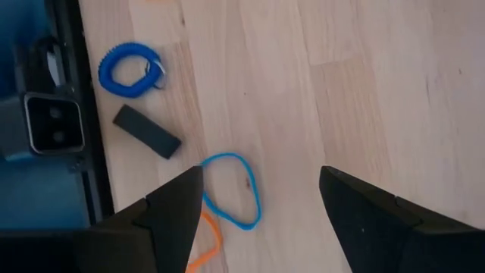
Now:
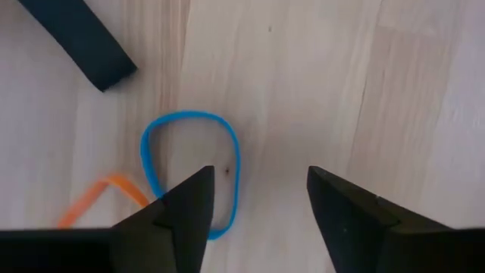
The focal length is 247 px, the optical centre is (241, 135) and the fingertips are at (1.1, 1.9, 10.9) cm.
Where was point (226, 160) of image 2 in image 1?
[245, 179]
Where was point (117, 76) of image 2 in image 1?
[173, 149]
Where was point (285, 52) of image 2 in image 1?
[259, 103]
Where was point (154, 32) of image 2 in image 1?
[184, 116]
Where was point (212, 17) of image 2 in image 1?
[211, 98]
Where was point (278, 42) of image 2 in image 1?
[253, 99]
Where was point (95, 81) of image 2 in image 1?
[164, 155]
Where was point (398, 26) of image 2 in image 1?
[324, 60]
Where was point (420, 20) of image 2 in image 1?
[338, 49]
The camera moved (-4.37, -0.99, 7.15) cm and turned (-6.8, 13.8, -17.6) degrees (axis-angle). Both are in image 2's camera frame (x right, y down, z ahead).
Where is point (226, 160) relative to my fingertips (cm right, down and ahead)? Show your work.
Match in image 1: (245, 179)
Lens distortion: small
Corrected for the turn = (245, 179) rotated by (6.8, -13.8, 17.6) degrees = (176, 140)
Shift in x = 176 - 226 = -50 px
Pixels from centre = 176 - 241 = -65 px
Depth = (focal length · move right - pixels from centre · move ahead) / shift = (247 · (-4.37) - (-65) · 7.15) / (-50) = (-1079.39 - (-464.75)) / (-50) = -614.64 / (-50) = 12.3 cm
Right of the camera = (x - centre x) · depth / focal length = (226 - 241) · 12.3 / 247 = -0.7 cm
Down from the camera = (y - centre y) · depth / focal length = (160 - 135) · 12.3 / 247 = 1.2 cm
From the fingertips = (right, down, depth) - fingertips = (-0.7, 1.2, 12.3) - (1.1, 1.9, 10.9) = (-1.8, -0.7, 1.4) cm
Between the fingers? maybe
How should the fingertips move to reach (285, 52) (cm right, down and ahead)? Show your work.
Match in image 1: (259, 103)
Lens distortion: small
Corrected for the turn = (259, 103) rotated by (6.8, -13.8, 17.6) degrees = (213, 71)
Shift in x = 213 - 285 = -72 px
Pixels from centre = 213 - 241 = -28 px
Depth = (focal length · move right - pixels from centre · move ahead) / shift = (247 · (-4.37) - (-28) · 7.15) / (-72) = (-1079.39 - (-200.2)) / (-72) = -879.19 / (-72) = 12.2 cm
Right of the camera = (x - centre x) · depth / focal length = (285 - 241) · 12.2 / 247 = 2.2 cm
Down from the camera = (y - centre y) · depth / focal length = (52 - 135) · 12.2 / 247 = -4.1 cm
From the fingertips = (right, down, depth) - fingertips = (2.2, -4.1, 12.2) - (1.1, 1.9, 10.9) = (1.1, -6.0, 1.3) cm
Between the fingers? no
